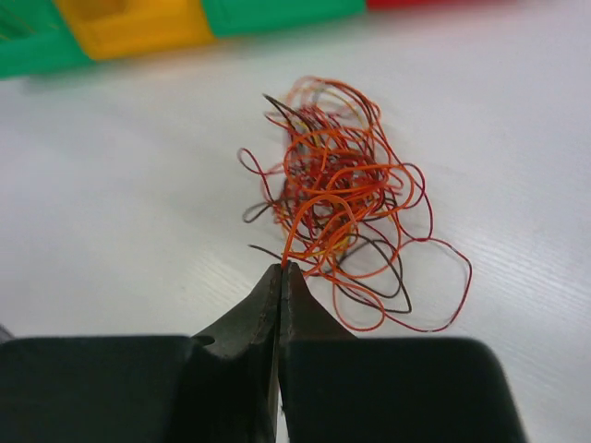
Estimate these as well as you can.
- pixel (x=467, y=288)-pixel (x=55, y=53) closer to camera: pixel (x=467, y=288)
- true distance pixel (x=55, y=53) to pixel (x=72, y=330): 0.25 m
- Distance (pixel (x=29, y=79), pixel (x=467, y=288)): 0.46 m
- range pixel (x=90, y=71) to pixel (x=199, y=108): 0.13 m
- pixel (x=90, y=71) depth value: 0.36 m
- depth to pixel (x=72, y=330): 0.34 m
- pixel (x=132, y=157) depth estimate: 0.34 m
